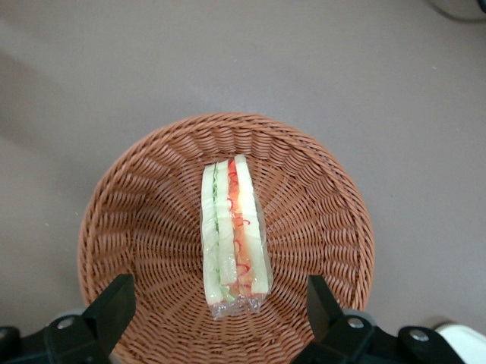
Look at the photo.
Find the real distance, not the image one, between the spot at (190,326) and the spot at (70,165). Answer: 22.8 centimeters
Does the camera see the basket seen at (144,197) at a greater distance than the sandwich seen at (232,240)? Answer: Yes
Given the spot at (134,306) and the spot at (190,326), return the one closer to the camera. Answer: The spot at (134,306)
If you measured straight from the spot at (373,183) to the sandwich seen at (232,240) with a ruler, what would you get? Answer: 20.3 centimeters
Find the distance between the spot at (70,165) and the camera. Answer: 33.3 centimeters
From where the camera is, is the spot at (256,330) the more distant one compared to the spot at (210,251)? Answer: Yes
